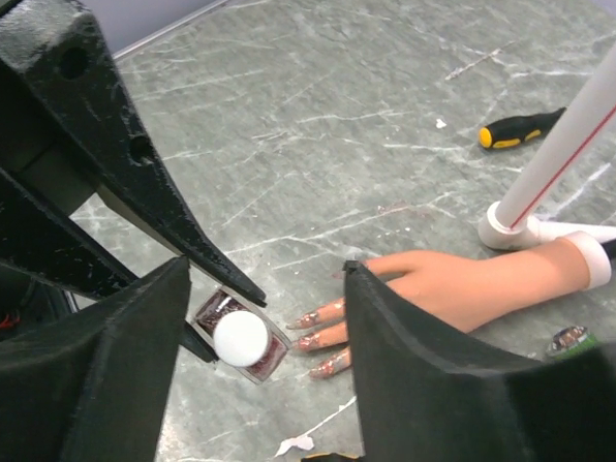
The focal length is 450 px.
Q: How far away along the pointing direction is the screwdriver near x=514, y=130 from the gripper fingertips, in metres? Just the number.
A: 0.278
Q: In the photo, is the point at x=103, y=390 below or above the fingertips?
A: below
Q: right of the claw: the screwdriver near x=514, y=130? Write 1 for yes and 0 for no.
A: 1
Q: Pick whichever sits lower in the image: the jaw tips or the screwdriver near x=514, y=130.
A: the jaw tips
